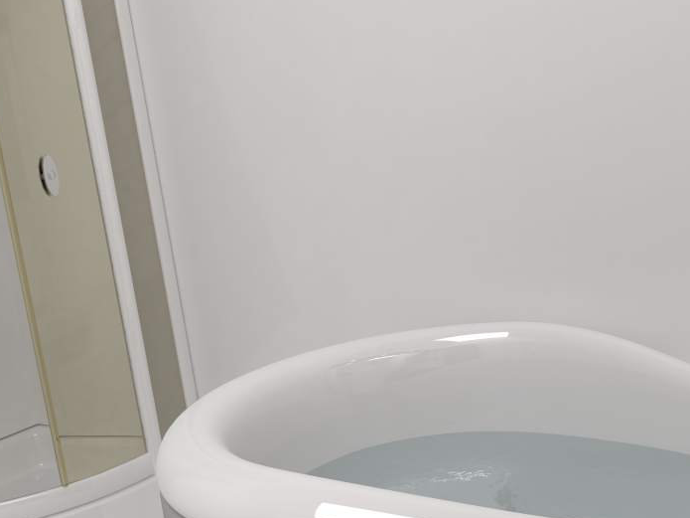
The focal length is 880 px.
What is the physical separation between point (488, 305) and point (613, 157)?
1.49 ft

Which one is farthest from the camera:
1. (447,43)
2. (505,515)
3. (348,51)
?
(348,51)

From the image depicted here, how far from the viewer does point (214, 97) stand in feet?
8.04

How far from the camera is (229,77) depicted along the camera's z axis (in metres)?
2.40

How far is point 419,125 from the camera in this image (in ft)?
6.89

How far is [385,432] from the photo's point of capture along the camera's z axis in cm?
194

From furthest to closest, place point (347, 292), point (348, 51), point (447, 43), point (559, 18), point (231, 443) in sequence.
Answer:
point (347, 292)
point (348, 51)
point (447, 43)
point (559, 18)
point (231, 443)

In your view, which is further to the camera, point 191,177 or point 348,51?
point 191,177

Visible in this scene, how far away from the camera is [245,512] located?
1.20 meters

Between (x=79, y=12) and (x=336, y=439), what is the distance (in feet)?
4.40

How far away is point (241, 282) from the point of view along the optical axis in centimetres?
252

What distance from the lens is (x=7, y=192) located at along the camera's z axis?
2.23 meters

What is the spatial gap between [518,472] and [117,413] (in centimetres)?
123

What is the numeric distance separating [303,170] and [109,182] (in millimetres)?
544

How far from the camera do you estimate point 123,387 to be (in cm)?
245

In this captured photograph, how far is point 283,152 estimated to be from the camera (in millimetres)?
2348

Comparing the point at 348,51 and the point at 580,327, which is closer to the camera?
the point at 580,327

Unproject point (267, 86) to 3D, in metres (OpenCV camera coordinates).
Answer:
(-0.21, -0.45, 2.34)

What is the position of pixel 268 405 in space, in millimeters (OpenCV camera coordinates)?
(-153, 293, 1758)

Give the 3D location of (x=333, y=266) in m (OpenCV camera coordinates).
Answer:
(-0.03, 0.02, 2.33)

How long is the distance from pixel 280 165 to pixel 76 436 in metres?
0.91

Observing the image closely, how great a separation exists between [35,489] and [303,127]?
158 cm

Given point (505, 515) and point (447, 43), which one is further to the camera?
point (447, 43)
